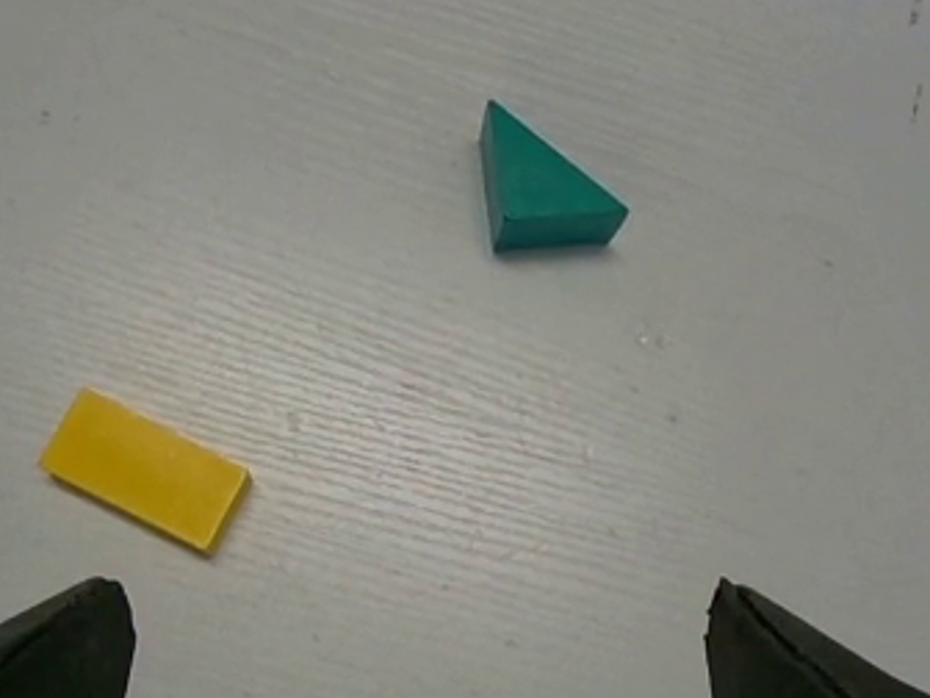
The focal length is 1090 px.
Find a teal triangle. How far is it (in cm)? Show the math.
Position in the image: (546, 203)
Endpoints: (493, 241), (561, 156)
Size in pixels = sqrt((561 - 493)**2 + (241 - 156)**2) = 109 px
True size ~ 2.9 cm
Distance from the camera = focal length * true size / size in pixels = 1090 * 2.9 / 109 = 29.0 cm
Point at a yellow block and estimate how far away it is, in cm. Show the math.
Position in the image: (109, 452)
Endpoints: (60, 427), (230, 512)
Size in pixels = sqrt((230 - 60)**2 + (512 - 427)**2) = 190 px
True size ~ 5.0 cm
Distance from the camera = focal length * true size / size in pixels = 1090 * 5.0 / 190 = 28.7 cm
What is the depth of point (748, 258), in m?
0.322
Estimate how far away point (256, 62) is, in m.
0.316
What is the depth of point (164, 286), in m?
0.304
